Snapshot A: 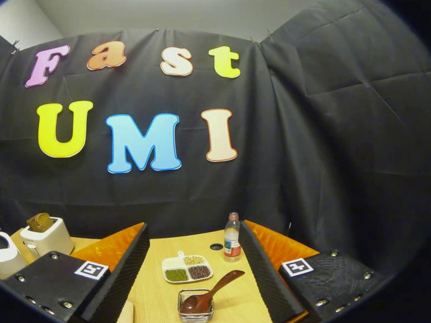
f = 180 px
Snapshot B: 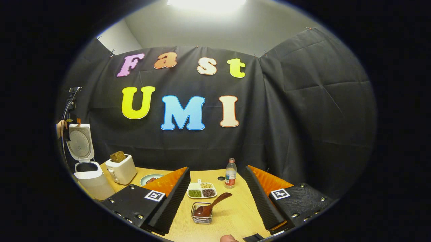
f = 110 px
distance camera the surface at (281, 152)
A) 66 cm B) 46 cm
A)
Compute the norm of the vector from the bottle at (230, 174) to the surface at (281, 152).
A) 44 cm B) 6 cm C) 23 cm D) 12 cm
A)
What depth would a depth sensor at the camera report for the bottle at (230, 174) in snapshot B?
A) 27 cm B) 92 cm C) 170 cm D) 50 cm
D)
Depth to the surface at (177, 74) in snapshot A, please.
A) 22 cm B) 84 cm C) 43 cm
B)
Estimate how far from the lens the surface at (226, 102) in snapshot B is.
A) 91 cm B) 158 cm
A)
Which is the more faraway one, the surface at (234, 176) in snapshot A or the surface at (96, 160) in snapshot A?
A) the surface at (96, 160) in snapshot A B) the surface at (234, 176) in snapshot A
B)
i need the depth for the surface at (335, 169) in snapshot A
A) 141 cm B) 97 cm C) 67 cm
C)
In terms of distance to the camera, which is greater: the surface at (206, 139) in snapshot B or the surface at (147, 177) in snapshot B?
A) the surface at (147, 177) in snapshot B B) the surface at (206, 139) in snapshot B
B)
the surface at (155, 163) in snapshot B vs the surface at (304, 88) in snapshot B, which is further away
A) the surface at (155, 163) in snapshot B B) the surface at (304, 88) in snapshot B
A)
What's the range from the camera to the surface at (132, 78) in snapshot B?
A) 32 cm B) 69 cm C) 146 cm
B)
